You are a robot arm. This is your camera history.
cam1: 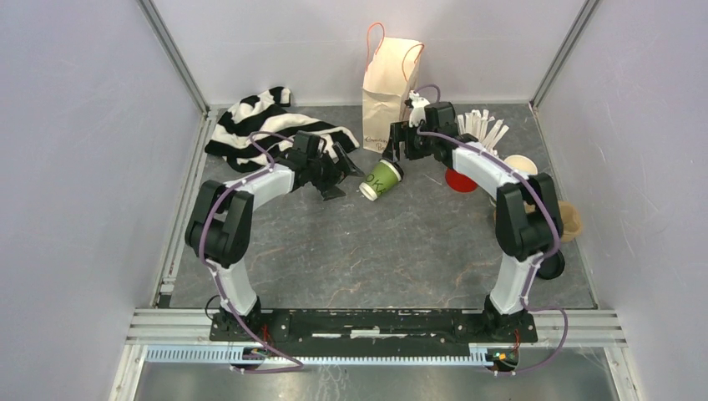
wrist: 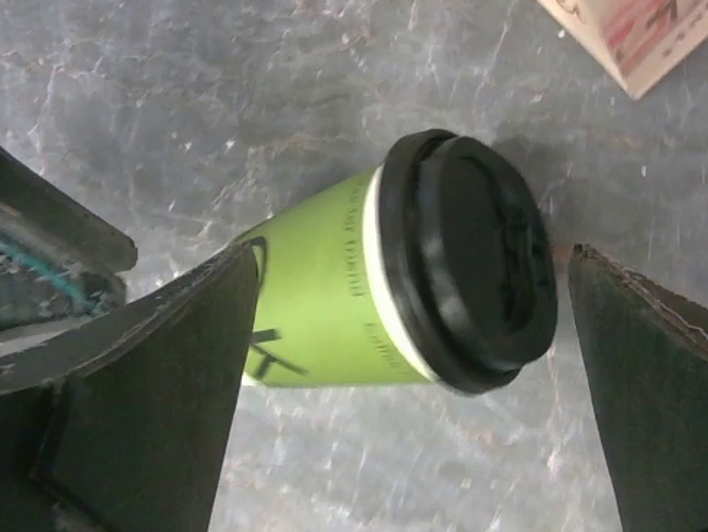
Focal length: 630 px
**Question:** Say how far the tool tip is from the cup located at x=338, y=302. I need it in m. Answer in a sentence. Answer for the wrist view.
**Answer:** From the fingertips, the distance to the cup located at x=338, y=302 comes to 0.052 meters.

